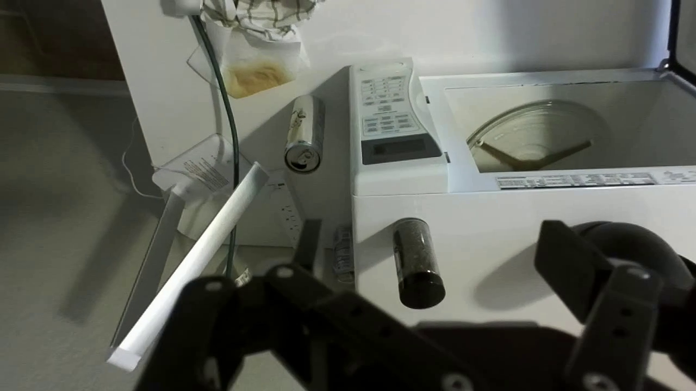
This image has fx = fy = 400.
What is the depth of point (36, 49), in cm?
130.4
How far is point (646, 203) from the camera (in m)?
0.438
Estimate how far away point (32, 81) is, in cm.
137.9
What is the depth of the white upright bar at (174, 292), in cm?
52.5
